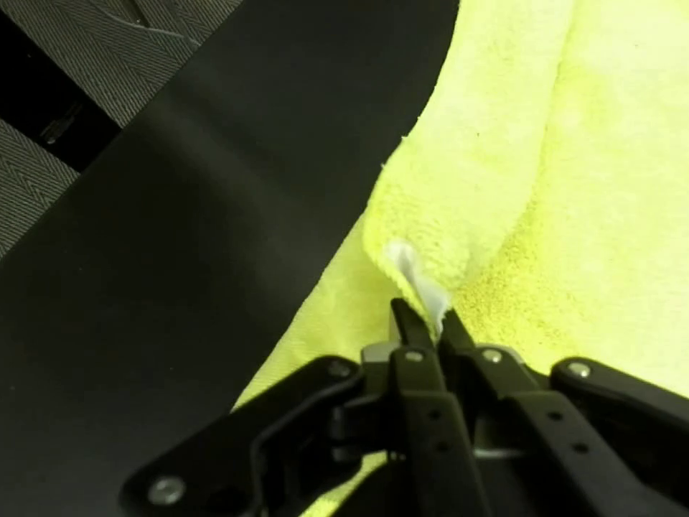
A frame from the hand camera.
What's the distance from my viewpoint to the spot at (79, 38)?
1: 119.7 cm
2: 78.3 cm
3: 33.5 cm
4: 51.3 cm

1

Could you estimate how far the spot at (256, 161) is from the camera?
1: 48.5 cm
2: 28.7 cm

2

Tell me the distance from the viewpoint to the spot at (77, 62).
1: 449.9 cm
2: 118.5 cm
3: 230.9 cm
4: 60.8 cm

2

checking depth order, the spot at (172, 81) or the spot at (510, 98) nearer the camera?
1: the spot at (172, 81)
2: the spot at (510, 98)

2

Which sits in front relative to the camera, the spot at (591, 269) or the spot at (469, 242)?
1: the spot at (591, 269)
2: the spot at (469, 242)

2

